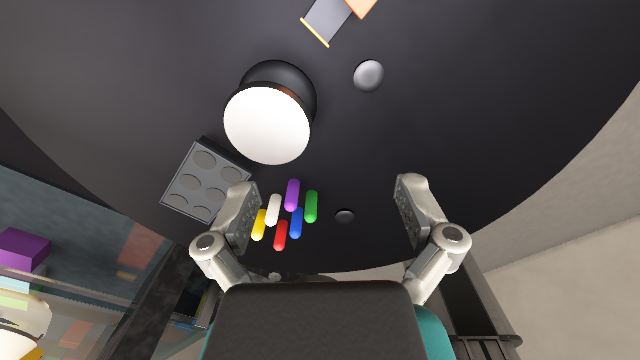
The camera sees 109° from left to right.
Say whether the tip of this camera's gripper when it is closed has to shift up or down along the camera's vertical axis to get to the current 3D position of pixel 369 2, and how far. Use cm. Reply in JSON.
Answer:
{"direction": "up", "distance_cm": 22.8}

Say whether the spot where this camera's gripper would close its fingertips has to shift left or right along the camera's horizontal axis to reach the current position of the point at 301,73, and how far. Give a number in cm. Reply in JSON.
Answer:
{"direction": "left", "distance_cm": 3.4}

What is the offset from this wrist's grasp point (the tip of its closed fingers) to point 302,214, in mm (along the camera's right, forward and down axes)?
(-49, 479, 86)

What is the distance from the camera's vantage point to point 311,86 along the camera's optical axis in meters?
0.398

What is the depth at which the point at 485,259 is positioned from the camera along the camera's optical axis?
83.09 inches

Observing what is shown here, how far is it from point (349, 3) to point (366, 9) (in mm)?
23

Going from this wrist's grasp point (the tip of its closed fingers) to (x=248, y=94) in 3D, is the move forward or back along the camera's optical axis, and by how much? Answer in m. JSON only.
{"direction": "forward", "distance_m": 0.189}

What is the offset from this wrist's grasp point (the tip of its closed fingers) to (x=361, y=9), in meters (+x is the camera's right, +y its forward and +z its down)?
(0.050, 0.175, -0.223)

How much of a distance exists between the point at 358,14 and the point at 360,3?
0.45 inches

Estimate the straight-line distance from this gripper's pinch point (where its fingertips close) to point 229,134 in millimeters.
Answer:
278

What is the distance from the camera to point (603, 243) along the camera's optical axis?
1759 mm

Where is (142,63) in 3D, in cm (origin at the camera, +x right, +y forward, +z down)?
(-30.0, 39.0, -19.7)

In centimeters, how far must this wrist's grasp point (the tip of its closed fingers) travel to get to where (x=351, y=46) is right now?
33.4

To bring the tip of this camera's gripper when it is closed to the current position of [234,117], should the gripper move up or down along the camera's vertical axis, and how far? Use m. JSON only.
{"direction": "up", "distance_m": 0.094}

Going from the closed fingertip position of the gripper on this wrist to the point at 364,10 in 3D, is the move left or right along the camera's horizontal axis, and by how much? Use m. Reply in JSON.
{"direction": "right", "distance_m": 0.054}

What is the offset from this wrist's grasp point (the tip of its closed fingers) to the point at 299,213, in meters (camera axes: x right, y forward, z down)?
(-0.056, 0.470, 0.082)

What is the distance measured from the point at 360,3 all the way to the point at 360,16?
14 mm

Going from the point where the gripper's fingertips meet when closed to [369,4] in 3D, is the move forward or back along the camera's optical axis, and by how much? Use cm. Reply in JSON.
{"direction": "forward", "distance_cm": 17.2}

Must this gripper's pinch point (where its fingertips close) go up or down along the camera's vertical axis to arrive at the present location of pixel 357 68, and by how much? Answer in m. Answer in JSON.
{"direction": "up", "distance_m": 0.188}

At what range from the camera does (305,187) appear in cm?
56.3
